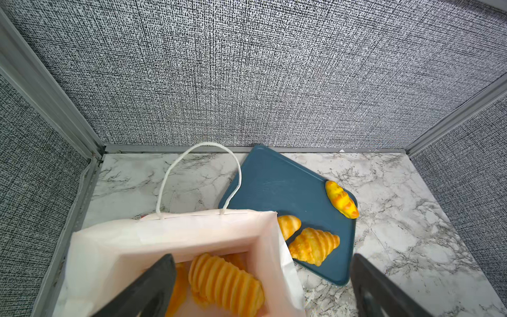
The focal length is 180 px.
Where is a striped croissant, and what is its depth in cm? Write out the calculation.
Position in the image: (314, 245)
Endpoints: (294, 239), (331, 251)
Size in the image = √((331 - 294)² + (251 - 239)²) = 39 px
Physical size ≈ 9.1 cm
Depth = focal length · physical size / size in the image = 180 · 9.1 / 39 = 42.0 cm
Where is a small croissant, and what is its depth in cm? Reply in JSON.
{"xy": [289, 222], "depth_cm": 44.2}
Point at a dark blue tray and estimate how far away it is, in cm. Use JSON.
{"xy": [280, 187], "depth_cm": 53.3}
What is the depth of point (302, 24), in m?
0.35
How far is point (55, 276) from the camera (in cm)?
37.3
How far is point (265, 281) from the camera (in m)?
0.28
